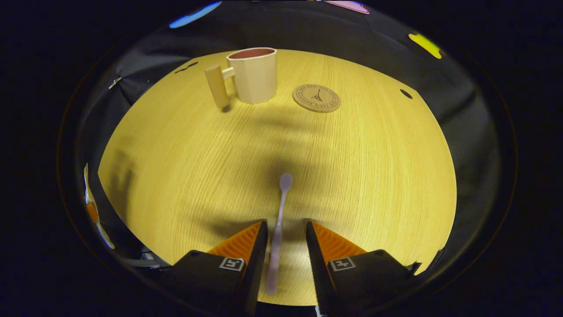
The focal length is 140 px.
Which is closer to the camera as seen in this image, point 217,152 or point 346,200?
point 346,200

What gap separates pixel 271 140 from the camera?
194 millimetres

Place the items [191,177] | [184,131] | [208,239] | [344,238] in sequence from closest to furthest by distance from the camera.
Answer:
[344,238] < [208,239] < [191,177] < [184,131]

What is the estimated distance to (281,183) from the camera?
164mm

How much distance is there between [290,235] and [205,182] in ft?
0.433

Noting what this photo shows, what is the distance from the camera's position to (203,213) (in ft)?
0.488

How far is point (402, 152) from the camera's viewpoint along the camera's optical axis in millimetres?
185

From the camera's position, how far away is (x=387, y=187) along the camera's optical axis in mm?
160

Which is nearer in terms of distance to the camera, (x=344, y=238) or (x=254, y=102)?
(x=344, y=238)

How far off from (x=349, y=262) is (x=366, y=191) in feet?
0.407

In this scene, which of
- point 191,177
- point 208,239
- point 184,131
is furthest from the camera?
point 184,131

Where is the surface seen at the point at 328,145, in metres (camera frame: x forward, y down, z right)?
(0.190, -0.028, 0.065)

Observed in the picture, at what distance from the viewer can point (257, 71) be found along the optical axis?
0.523 feet

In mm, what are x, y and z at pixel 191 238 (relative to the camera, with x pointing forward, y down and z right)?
(132, 114, -121)

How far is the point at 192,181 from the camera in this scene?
0.168 metres

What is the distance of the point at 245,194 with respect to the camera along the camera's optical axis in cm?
16.1

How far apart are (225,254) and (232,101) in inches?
10.34

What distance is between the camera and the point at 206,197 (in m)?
0.158

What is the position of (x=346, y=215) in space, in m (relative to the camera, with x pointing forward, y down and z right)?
(0.148, 0.073, 0.078)

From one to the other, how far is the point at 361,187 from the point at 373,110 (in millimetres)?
189

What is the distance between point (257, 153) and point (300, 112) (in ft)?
0.354

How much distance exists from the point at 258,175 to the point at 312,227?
0.092 m

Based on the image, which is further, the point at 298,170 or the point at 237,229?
the point at 298,170
